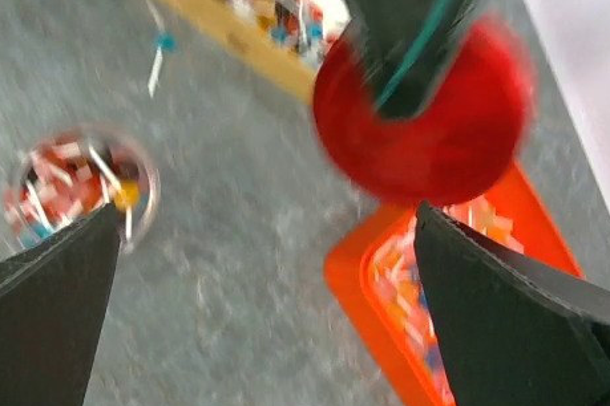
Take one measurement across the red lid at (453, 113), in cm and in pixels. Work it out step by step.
True span ≈ 6.2 cm
Edge pixels: (318, 133), (531, 102)
Span in the image = √((531 − 318)² + (133 − 102)²) = 215 px
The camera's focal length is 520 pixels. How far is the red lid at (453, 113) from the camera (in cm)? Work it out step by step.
Depth = focal length × true span ÷ span in the image = 520 × 6.2 ÷ 215 = 15.0 cm
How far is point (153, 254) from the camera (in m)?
0.360
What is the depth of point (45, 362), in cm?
10.2
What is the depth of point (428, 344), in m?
0.431
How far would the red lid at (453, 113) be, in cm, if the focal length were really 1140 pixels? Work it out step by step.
Depth = focal length × true span ÷ span in the image = 1140 × 6.2 ÷ 215 = 32.9 cm
